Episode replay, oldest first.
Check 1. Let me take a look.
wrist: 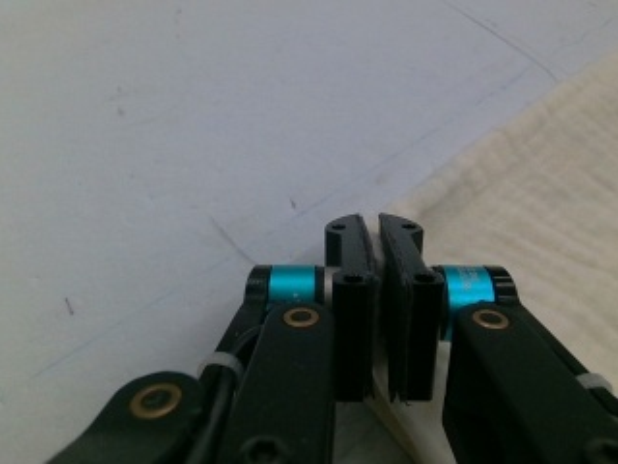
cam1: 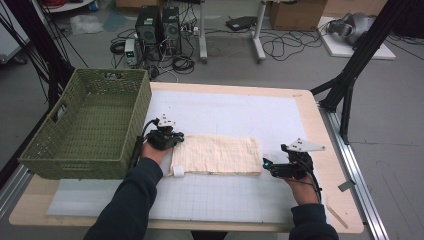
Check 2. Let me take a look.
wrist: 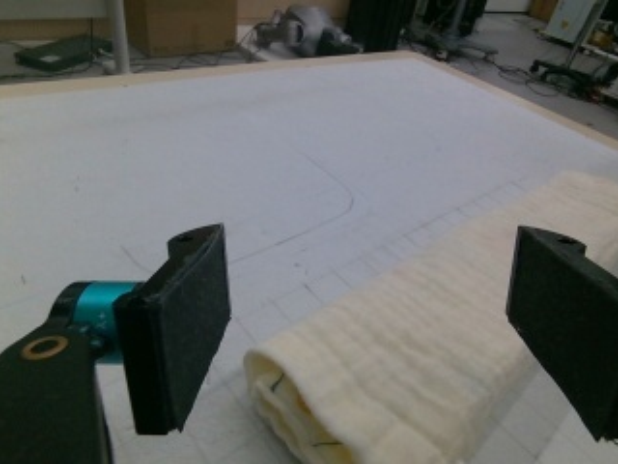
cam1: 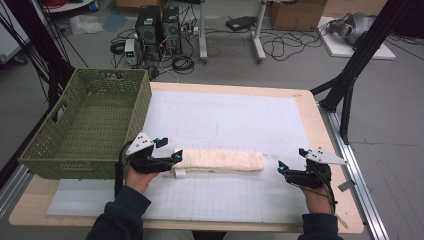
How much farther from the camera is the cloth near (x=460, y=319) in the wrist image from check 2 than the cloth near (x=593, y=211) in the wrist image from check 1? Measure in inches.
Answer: 1.8 in
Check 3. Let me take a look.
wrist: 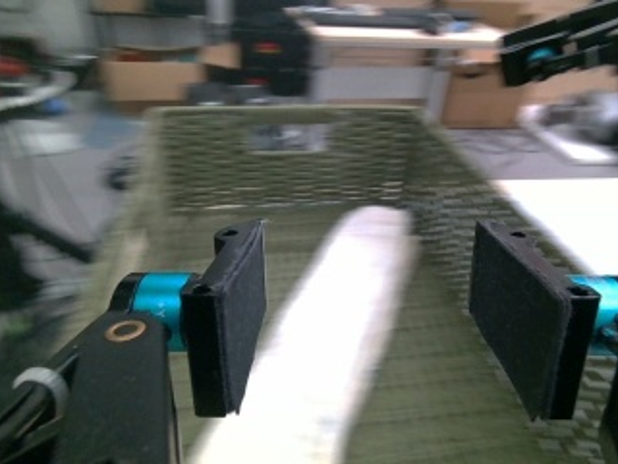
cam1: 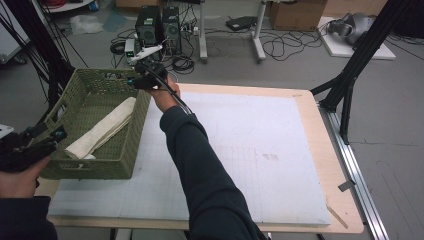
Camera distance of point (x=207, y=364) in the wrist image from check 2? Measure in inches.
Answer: 3.4 in
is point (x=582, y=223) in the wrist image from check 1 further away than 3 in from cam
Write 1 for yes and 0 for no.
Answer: 1
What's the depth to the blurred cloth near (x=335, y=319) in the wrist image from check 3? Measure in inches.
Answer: 12.0 in
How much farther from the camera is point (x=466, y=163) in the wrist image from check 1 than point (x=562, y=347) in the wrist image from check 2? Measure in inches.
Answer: 2.3 in
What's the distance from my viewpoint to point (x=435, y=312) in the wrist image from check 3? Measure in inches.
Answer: 13.7 in
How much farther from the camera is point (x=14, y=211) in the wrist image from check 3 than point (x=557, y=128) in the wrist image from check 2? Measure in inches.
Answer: 25.7 in
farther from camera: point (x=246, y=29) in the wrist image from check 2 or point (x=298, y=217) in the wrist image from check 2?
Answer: point (x=246, y=29) in the wrist image from check 2
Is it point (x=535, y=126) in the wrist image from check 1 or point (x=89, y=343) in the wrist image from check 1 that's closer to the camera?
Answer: point (x=89, y=343) in the wrist image from check 1
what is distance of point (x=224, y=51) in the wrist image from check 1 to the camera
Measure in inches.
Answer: 6.6 in
